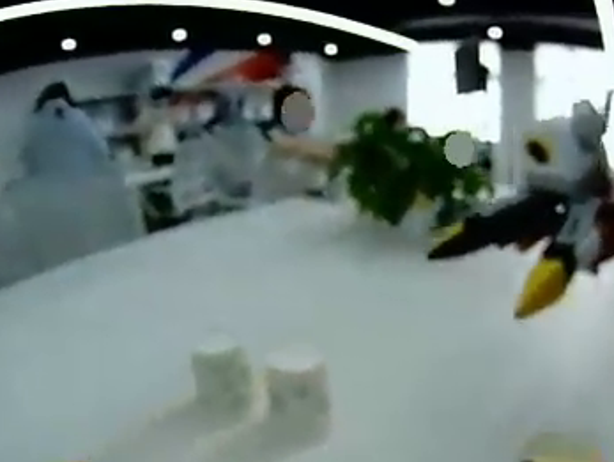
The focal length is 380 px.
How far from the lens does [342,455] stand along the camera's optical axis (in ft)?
0.973

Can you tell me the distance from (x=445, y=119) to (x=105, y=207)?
17.345 ft

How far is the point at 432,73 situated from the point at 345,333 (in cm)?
576.7

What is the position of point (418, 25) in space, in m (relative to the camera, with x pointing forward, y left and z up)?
(4.569, -1.521, 2.942)

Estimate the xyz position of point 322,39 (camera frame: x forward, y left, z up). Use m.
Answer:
(6.172, -0.293, 3.470)

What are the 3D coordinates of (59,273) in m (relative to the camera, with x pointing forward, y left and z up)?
(0.828, 0.644, -0.080)

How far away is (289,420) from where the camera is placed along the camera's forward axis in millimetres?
311

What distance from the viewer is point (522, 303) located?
213 millimetres

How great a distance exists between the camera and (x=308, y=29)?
591.7cm

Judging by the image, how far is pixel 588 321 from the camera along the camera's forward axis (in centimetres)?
49.6

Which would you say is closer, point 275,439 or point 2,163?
point 275,439

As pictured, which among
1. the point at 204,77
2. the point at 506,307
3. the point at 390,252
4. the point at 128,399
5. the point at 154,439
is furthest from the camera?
the point at 204,77

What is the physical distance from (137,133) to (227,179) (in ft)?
8.911

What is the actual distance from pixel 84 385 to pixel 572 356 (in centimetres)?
66.8

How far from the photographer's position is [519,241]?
12.73 inches

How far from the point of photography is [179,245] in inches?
37.94

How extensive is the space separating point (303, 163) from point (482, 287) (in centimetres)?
104.7

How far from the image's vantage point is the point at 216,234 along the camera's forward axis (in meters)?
1.033

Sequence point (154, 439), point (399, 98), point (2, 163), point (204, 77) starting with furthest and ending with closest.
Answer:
point (399, 98)
point (204, 77)
point (2, 163)
point (154, 439)

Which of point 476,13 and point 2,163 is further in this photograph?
point 476,13

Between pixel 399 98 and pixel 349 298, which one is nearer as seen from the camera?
pixel 349 298

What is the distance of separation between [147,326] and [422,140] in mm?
660

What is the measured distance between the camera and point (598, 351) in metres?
0.413
